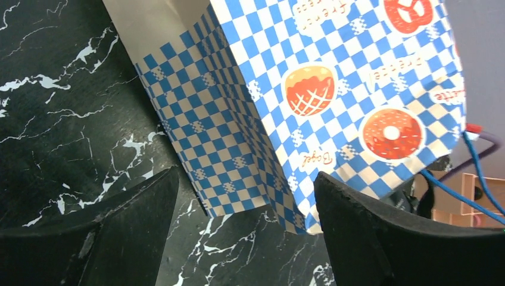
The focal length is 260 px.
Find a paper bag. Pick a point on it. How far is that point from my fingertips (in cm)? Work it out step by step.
Where the fingertips would meet: at (244, 178), depth: about 14.9 cm
Paper bag: at (300, 87), depth: about 18.1 cm
Forward = object depth - fingertip depth = 18.1 - 14.9 = 3.2 cm
Right of the fingertips: about 3.9 cm
Down from the fingertips: about -5.9 cm
Distance = sqrt(forward^2 + right^2 + down^2) = sqrt(3.2^2 + 3.9^2 + (-5.9)^2) = 7.8 cm
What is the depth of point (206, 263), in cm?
28.7
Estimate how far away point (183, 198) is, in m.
0.27
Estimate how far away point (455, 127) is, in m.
0.20
